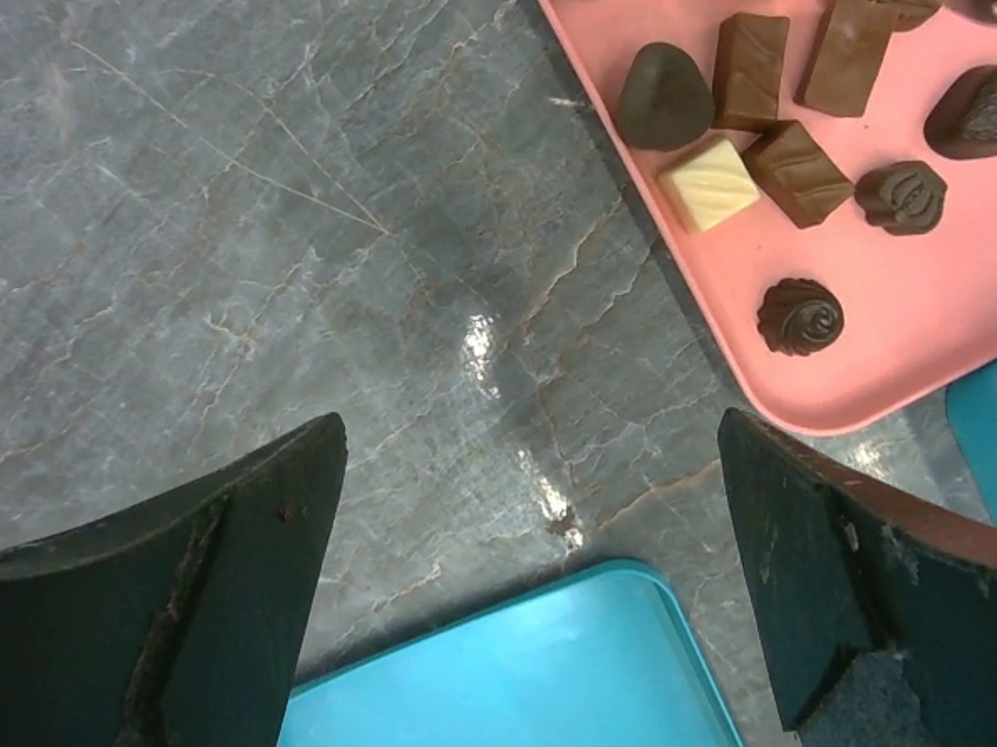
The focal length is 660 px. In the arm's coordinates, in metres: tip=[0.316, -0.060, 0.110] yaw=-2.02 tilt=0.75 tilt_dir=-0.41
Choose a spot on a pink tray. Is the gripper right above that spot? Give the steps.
Pink tray: at (937, 303)
Spot straight below the gripper: (543, 361)
Gap right in the image ~ 0.146 m
Gap up in the image ~ 0.022 m
Image right, in the arm's axes = (cos(yaw), sin(yaw)) = (cos(-2.02), sin(-2.02)) = (-0.434, -0.901)
Image up, in the arm's axes = (-sin(yaw), cos(yaw)) = (0.901, -0.434)
Move = gap right * image right + gap up * image up = 0.146 * (-0.434, -0.901) + 0.022 * (0.901, -0.434) = (-0.044, -0.141) m
Goal = tip + move = (0.316, -0.060) + (-0.044, -0.141) = (0.272, -0.201) m
Length of the move = sqrt((-0.044)**2 + (-0.141)**2) = 0.148 m
Lined up (within 0.02 m)? 0.148 >= 0.02, so no
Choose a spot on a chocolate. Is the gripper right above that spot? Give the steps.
Chocolate: at (992, 106)
Spot straight below the gripper: (543, 361)
Gap right in the image ~ 0.148 m
Gap up in the image ~ 0.088 m
Image right, in the arm's axes = (cos(yaw), sin(yaw)) = (cos(-2.02), sin(-2.02)) = (-0.434, -0.901)
Image up, in the arm's axes = (-sin(yaw), cos(yaw)) = (0.901, -0.434)
Move = gap right * image right + gap up * image up = 0.148 * (-0.434, -0.901) + 0.088 * (0.901, -0.434) = (0.015, -0.172) m
Goal = tip + move = (0.316, -0.060) + (0.015, -0.172) = (0.331, -0.232) m
Length of the move = sqrt(0.015**2 + (-0.172)**2) = 0.173 m
Lined up (within 0.02 m)? 0.173 >= 0.02, so no
